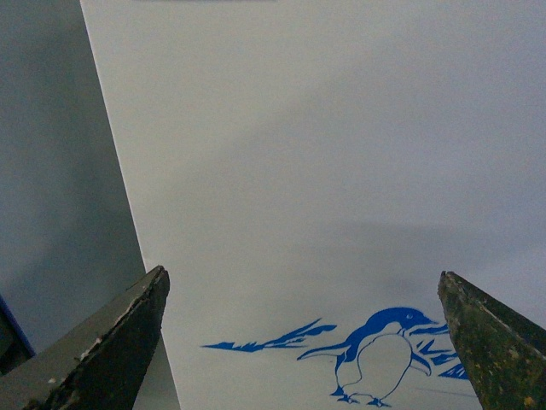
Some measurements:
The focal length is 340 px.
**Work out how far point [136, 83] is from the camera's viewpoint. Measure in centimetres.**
18 cm.

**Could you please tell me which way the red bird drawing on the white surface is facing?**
The bird drawing is blue, and it faces right.

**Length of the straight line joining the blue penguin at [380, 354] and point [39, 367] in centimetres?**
24 cm.

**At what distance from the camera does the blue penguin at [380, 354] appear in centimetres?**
25 cm.

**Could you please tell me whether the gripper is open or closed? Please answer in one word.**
Open

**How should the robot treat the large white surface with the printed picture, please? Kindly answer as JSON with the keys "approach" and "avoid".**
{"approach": "move slowly and make only gentle contact", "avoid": "scraping the printed picture with the fingertips"}

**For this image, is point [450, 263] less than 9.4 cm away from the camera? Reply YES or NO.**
NO.

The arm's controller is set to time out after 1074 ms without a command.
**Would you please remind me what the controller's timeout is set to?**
1074 ms

